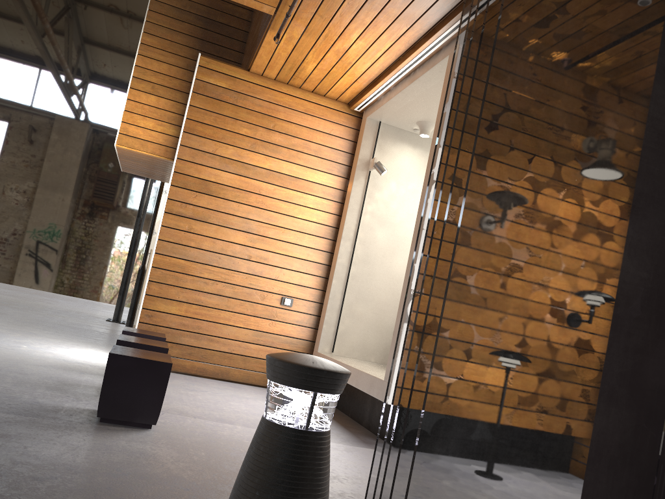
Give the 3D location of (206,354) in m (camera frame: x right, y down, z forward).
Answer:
(-1.23, 0.74, 5.61)

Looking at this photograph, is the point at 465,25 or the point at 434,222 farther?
the point at 465,25

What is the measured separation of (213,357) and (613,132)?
184 inches

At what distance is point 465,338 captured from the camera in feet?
4.59

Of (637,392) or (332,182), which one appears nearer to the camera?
(637,392)

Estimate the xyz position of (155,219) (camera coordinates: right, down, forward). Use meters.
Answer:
(-2.68, -0.88, 8.70)

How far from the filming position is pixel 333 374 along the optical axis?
5.51ft

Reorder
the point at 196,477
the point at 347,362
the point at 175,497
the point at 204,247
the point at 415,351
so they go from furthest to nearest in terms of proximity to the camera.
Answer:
1. the point at 204,247
2. the point at 347,362
3. the point at 196,477
4. the point at 175,497
5. the point at 415,351

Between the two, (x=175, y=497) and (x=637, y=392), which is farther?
(x=175, y=497)

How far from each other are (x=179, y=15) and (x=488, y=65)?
6152 mm

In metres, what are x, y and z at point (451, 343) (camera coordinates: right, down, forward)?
(0.29, 0.16, 1.39)

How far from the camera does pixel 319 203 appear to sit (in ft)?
19.5

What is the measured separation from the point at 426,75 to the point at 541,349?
3729 mm

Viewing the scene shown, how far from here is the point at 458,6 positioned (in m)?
3.90

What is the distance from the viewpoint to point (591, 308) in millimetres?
1510

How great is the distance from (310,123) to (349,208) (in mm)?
973

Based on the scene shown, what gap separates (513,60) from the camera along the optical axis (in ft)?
4.73

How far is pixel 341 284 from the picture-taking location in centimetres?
584

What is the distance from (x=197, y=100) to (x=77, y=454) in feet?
12.9

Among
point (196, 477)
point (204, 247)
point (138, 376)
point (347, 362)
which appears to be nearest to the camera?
point (196, 477)

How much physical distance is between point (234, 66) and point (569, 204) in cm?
491

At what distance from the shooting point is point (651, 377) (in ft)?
5.15

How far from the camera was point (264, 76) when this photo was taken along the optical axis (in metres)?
5.79
